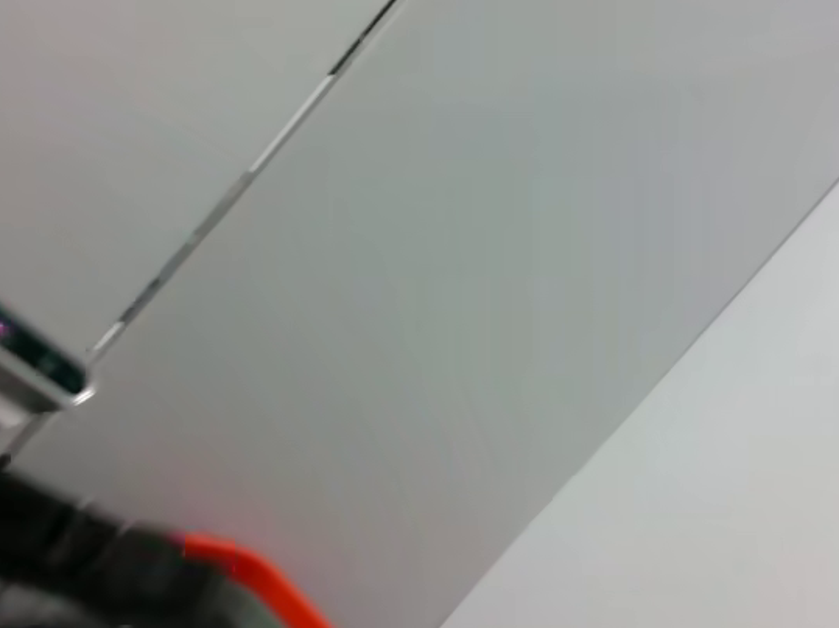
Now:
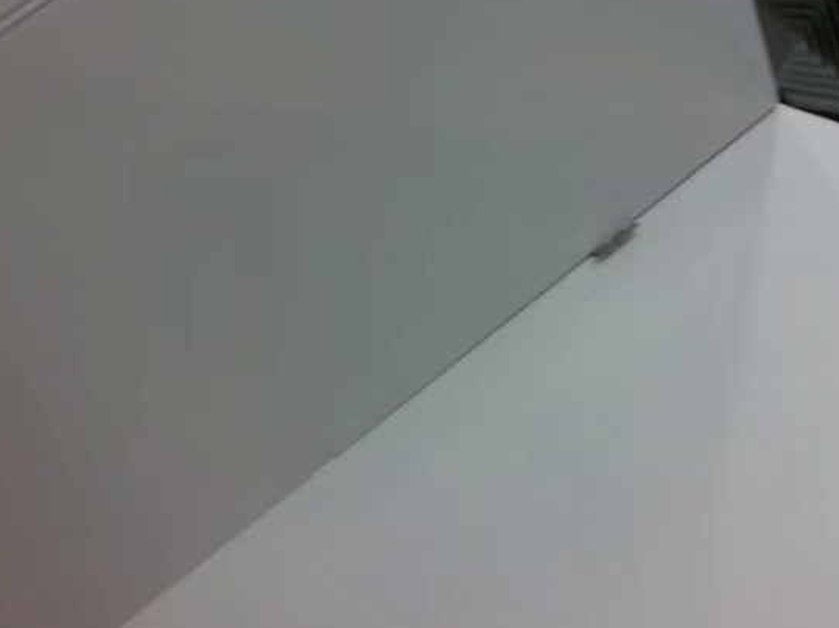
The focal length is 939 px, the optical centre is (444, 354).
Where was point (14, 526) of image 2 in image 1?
[393, 490]
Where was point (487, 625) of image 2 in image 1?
[827, 516]
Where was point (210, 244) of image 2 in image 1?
[508, 226]
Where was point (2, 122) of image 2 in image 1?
[339, 160]
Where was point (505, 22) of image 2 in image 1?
out of view
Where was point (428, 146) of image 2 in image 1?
[681, 96]
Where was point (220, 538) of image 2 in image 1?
[553, 483]
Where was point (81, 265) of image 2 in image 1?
[412, 264]
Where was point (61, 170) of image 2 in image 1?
[387, 189]
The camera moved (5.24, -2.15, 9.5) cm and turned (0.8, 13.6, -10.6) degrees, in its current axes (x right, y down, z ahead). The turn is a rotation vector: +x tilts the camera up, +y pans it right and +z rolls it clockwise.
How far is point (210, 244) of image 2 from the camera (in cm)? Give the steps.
Same point in image 1: (508, 226)
Lens distortion: small
With the camera's turn undone = (508, 226) rotated by (-0.8, -13.6, 10.6) degrees = (306, 232)
Shift in x = 306 - 210 = 96 px
Pixels from centre = 306 - 444 = -138 px
Depth = (focal length × move right - pixels from centre × move ahead) / shift = (939 × 5.24 - (-138) × 9.5) / 96 = (4920.36 - (-1311)) / 96 = 6231.36 / 96 = 64.9 cm
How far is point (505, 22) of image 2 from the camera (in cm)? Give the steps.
Same point in image 1: out of view, so can't triangulate
Depth by eye ≈ 68.8 cm
